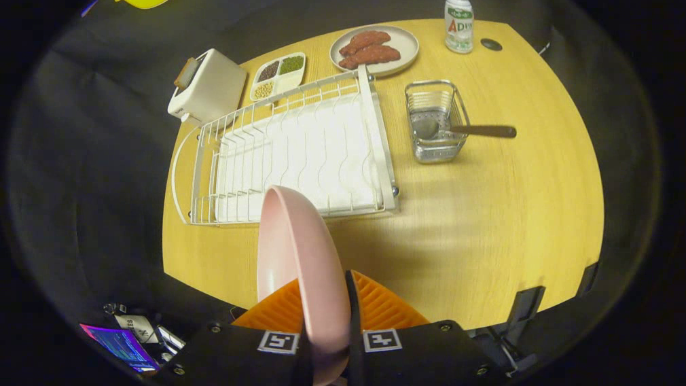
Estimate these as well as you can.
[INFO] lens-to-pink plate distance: 4.0 inches
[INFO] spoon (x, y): column 462, row 130
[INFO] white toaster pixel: column 207, row 87
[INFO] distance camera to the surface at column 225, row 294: 15.8 inches
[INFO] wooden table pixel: column 502, row 231
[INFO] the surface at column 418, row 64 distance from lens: 14.7 inches
